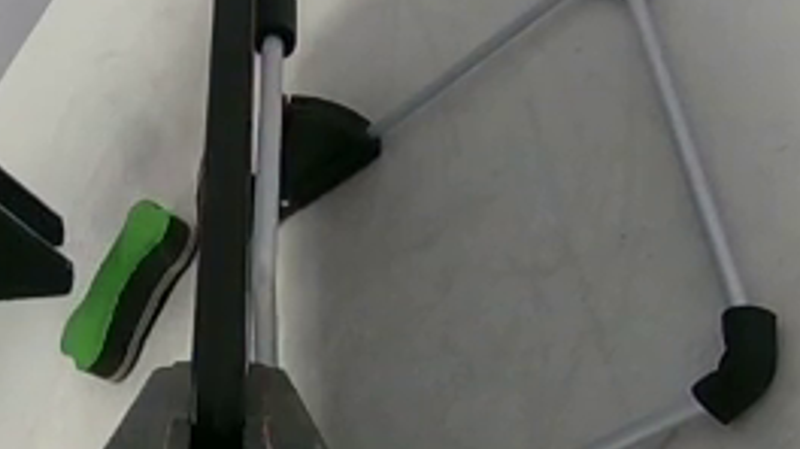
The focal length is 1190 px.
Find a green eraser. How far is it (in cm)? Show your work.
Location: (153, 250)
Edge pixels: (85, 371), (171, 214)
Apparent size = √((171 − 85)² + (371 − 214)²) = 179 px
Actual size ≈ 7.0 cm
Depth = focal length × actual size ÷ apparent size = 1190 × 7.0 ÷ 179 = 46.5 cm
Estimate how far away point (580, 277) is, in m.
0.30
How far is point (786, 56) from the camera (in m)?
0.28
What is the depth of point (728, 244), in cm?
27.2
